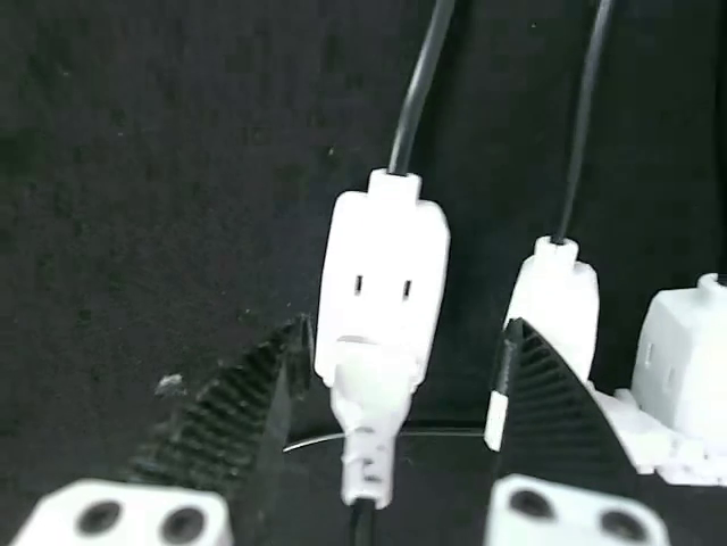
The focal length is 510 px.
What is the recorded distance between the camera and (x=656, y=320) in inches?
5.52

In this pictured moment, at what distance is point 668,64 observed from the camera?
4.62 inches

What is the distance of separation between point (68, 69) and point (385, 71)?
0.075 meters

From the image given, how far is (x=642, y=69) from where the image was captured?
0.386ft

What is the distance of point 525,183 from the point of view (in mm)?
130

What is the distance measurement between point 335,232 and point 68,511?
0.252ft

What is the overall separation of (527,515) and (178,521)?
5.0cm

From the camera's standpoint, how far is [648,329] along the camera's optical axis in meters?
0.144

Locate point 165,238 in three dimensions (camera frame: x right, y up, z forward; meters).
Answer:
(-0.052, 0.008, 0.141)

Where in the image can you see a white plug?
[364,456]

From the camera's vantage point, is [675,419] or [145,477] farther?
[675,419]

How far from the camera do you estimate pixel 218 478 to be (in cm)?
8.3

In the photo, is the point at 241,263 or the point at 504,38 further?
the point at 241,263

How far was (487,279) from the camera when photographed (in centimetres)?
14.1

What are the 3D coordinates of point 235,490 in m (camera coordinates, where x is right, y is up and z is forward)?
(-0.019, -0.035, 0.082)

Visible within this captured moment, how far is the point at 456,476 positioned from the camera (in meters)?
0.170

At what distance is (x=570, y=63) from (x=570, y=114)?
11mm

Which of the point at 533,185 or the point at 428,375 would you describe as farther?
the point at 428,375
